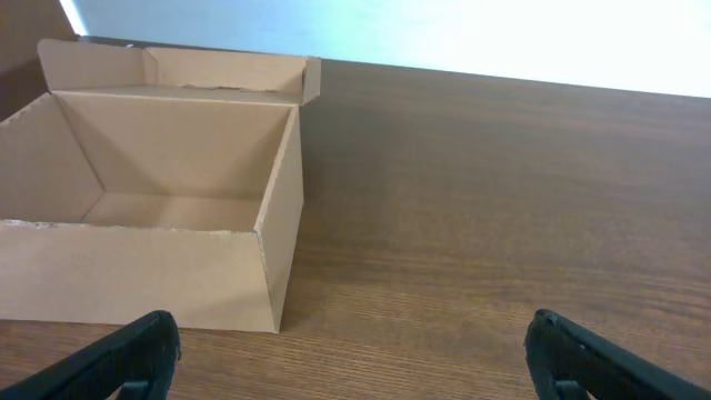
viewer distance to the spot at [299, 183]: 0.312 metres
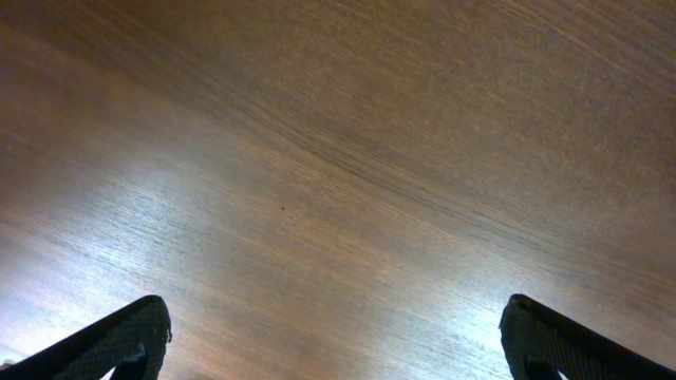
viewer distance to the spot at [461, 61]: 0.268 metres
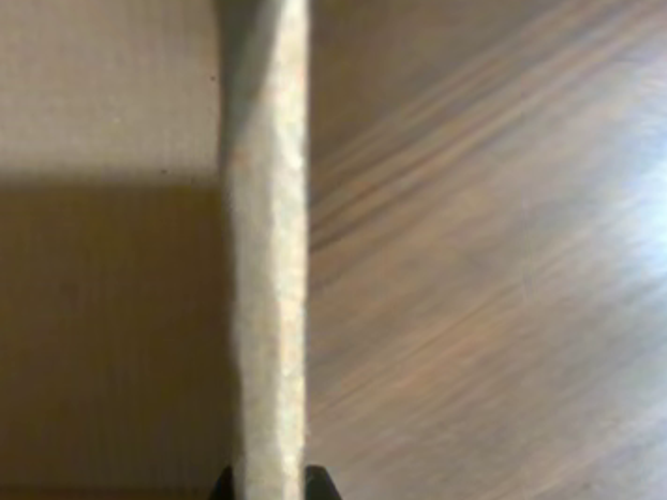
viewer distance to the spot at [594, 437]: 0.325 metres
